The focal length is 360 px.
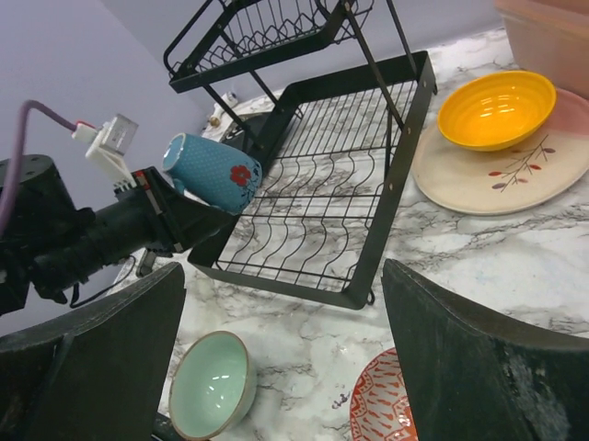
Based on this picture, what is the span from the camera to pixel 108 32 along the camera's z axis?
83.9cm

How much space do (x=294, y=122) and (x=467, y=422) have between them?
71.1cm

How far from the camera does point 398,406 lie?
1.126ft

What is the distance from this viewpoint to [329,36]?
0.350 metres

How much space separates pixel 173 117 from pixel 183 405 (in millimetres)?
771

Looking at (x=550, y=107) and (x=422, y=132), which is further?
(x=422, y=132)

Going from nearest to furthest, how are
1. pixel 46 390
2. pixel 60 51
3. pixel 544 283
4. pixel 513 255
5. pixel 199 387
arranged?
pixel 46 390 → pixel 544 283 → pixel 513 255 → pixel 199 387 → pixel 60 51

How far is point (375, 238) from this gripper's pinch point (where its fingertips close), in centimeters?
28.7

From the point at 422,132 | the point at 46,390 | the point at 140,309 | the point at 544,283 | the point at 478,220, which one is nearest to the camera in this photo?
the point at 46,390

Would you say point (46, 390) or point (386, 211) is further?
point (386, 211)

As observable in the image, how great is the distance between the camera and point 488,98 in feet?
1.519

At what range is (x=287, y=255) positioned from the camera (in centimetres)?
54.9

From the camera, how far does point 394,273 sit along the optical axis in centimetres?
13.3

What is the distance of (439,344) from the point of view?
9.1 centimetres

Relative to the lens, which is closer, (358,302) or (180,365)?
(358,302)

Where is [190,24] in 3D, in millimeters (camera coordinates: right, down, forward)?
(-157, -291, 525)

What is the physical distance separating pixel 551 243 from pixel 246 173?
343 mm

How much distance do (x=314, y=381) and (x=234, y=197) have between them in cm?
23.8

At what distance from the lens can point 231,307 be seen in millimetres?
553

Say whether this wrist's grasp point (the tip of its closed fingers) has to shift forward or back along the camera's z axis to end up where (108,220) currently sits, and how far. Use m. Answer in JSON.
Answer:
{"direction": "forward", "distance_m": 0.210}

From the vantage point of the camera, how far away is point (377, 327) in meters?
0.413

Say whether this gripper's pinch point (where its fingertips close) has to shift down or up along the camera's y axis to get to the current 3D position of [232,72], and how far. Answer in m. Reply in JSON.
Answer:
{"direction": "up", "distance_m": 0.200}

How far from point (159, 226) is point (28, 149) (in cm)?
52.9

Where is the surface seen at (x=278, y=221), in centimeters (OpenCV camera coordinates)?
(-3.1, -0.1, 60.7)

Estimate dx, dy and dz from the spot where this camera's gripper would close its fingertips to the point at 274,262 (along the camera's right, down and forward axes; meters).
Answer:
(-0.028, 0.042, 0.409)

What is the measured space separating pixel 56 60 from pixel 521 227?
0.905 m

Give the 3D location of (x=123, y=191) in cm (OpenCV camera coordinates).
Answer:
(-18.4, -3.3, 38.3)
